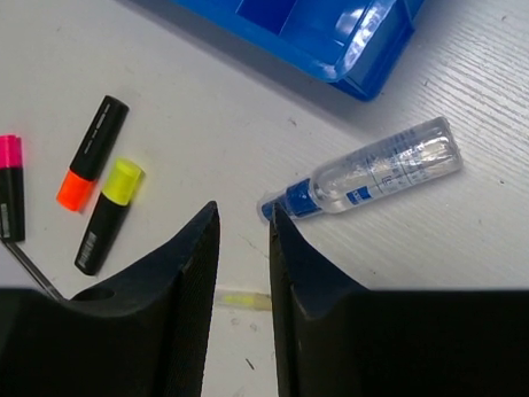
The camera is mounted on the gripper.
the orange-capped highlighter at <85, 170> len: 0.11 m
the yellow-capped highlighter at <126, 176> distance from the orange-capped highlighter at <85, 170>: 0.05 m
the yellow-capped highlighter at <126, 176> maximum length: 0.11 m
